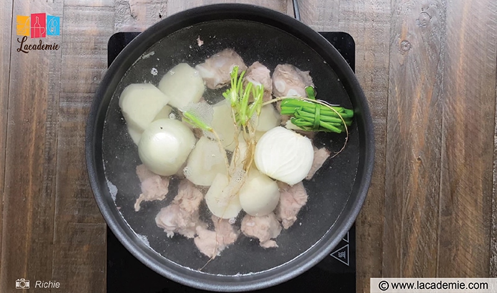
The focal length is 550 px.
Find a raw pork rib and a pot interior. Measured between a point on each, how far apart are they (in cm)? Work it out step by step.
Raw pork rib: at (181, 211), depth ≈ 60.7 cm
Pot interior: at (318, 189), depth ≈ 61.5 cm
Gap in the image plane ≈ 15.3 cm
Depth gap = 61.5 - 60.7 = 0.8 cm
Distance = √(gap in the image plane² + depth gap²) = √(15.3² + 0.8²) = 15.3 cm
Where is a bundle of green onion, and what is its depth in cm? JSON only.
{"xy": [316, 114], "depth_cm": 59.6}
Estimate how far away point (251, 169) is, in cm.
61.4
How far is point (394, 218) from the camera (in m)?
0.664
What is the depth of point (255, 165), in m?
0.614
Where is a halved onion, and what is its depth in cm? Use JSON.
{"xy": [284, 155], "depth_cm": 60.0}
